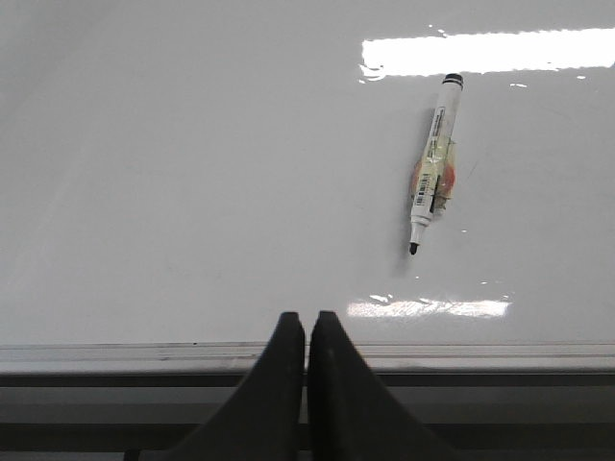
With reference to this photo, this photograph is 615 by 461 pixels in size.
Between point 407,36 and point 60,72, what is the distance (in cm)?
28.5

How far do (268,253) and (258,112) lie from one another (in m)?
0.113

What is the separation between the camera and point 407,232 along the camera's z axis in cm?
34.3

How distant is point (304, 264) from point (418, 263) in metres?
0.081

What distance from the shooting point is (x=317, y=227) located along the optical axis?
0.345 m

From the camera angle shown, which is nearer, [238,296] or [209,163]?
[238,296]

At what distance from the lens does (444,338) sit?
322 millimetres

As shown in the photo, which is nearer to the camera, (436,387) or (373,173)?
(436,387)

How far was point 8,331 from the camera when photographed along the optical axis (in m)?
0.328

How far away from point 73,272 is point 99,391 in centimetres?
8.4

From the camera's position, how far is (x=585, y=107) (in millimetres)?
370

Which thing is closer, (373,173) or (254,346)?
(254,346)

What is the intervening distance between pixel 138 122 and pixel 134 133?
0.010 metres

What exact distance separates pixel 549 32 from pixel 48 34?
1.356 feet

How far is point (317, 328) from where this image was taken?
0.106 meters

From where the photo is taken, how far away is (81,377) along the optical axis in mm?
316

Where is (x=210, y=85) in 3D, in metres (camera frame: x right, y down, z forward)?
(-0.078, -0.101, 0.382)

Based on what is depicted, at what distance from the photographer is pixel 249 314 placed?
0.328 meters

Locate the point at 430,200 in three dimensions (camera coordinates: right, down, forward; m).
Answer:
(0.084, -0.008, 0.326)

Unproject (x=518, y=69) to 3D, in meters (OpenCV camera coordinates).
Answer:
(0.167, -0.113, 0.381)

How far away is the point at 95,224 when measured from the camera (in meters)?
0.349
